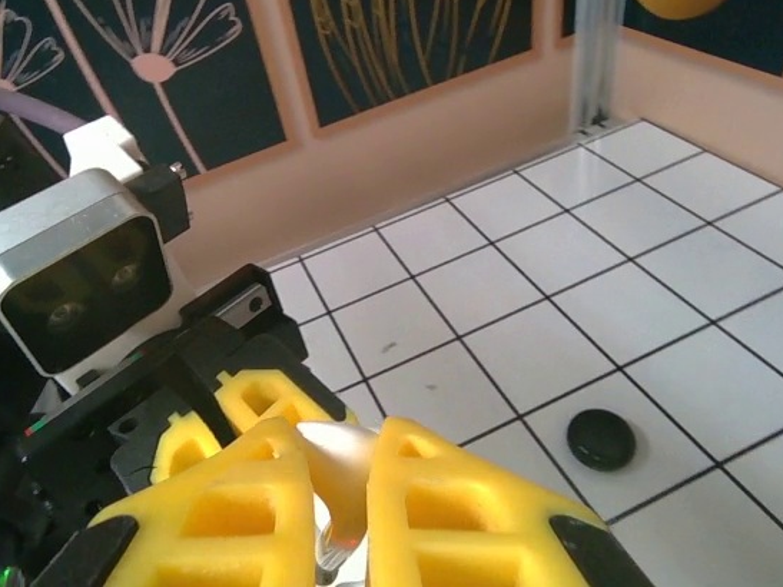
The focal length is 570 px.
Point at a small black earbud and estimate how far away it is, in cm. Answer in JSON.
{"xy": [601, 438], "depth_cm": 42.4}
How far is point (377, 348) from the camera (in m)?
0.56
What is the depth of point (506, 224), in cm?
65.8
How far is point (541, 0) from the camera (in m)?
0.71
